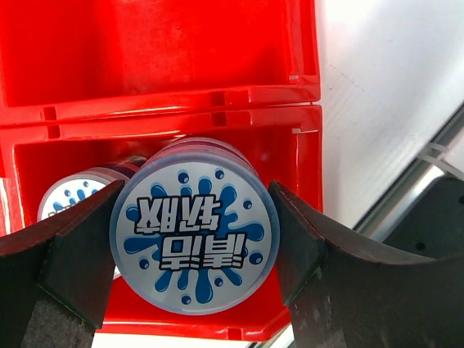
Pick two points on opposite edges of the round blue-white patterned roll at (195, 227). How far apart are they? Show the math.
Physical size ≈ 5.9 cm
Edge pixels: (168, 310), (220, 154)
Size in the image = √((220 − 168)² + (310 − 154)²) = 164 px
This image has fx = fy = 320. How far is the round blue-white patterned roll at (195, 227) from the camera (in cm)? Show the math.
Distance from the camera = focal length × physical size ÷ size in the image = 320 × 5.9 ÷ 164 = 11.5 cm
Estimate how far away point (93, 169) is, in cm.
18.3
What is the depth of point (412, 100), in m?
0.211
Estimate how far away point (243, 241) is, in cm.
8.2
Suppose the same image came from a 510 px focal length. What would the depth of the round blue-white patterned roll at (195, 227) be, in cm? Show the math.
Distance from the camera = focal length × physical size ÷ size in the image = 510 × 5.9 ÷ 164 = 18.3 cm
